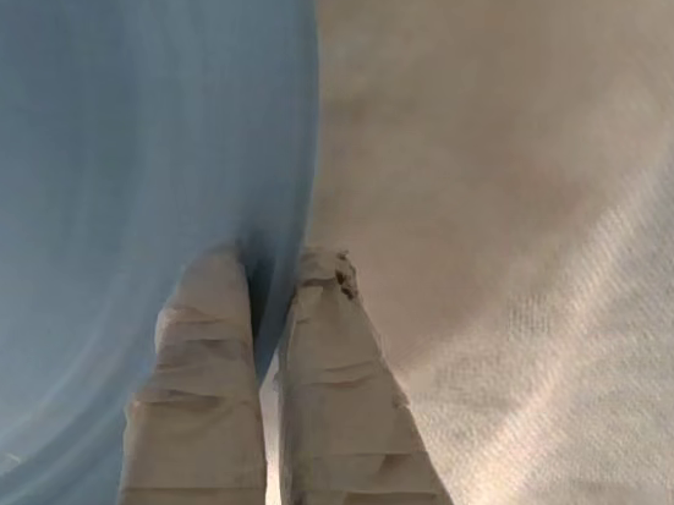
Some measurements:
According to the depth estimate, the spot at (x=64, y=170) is 16.9 centimeters from the camera.
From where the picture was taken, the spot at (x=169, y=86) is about 15.9 centimeters away.
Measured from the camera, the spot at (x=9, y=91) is 16.5 centimeters away.
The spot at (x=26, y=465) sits 18.0 centimeters from the camera.
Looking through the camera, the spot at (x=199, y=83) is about 15.5 centimeters away.
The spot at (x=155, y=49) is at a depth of 15.8 centimeters.
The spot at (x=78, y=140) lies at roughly 16.7 centimeters from the camera.
